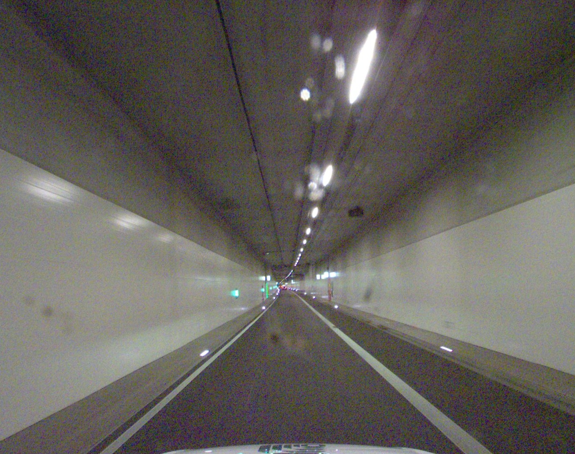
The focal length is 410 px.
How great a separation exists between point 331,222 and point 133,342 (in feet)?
54.5

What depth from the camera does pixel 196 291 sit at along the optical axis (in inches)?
511

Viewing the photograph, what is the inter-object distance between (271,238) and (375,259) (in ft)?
29.0

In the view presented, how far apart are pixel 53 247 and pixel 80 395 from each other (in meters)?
2.05

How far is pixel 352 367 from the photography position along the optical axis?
292 inches

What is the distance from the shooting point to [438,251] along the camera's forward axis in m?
12.5

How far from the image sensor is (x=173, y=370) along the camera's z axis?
287 inches

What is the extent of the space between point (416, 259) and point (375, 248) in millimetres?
7063

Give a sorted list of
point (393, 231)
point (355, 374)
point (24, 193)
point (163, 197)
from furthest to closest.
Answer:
1. point (393, 231)
2. point (163, 197)
3. point (355, 374)
4. point (24, 193)

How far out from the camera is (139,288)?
807 cm

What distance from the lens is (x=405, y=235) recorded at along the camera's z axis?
15.9m

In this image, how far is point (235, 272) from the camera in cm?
2258

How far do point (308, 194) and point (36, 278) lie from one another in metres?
11.2

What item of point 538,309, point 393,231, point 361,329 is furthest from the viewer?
point 393,231

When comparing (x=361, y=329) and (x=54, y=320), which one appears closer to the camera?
(x=54, y=320)

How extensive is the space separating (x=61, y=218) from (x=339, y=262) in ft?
105

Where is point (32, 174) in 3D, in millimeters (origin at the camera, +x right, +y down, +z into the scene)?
(-3038, -597, 5041)

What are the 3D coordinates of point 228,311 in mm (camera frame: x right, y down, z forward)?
(-2787, 4009, 19217)

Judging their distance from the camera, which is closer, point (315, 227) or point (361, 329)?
point (361, 329)

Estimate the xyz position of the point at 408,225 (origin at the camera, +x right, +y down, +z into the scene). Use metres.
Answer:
(4.48, -0.02, 15.49)

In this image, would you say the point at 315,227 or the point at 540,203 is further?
the point at 315,227

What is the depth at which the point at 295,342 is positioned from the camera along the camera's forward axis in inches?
439

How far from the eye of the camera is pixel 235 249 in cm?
2328
